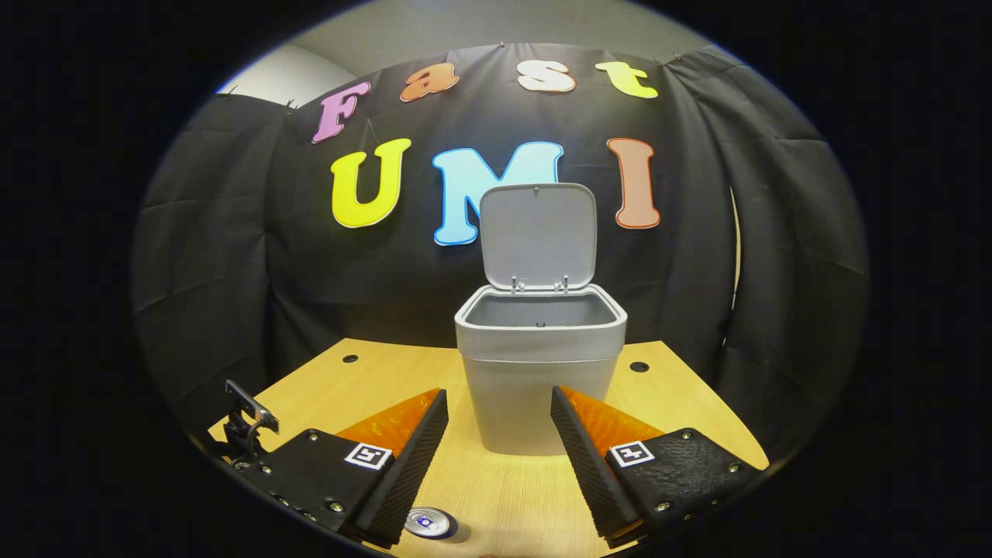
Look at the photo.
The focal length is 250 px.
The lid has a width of 19 cm.
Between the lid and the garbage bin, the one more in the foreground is the garbage bin.
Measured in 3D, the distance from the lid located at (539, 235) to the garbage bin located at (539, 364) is 23 cm.
